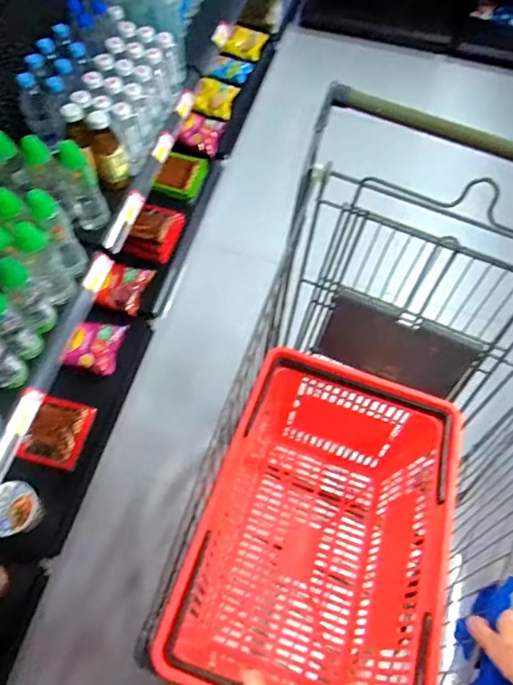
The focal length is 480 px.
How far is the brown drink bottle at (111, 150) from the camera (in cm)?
120.5
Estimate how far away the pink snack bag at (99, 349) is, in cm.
140.7
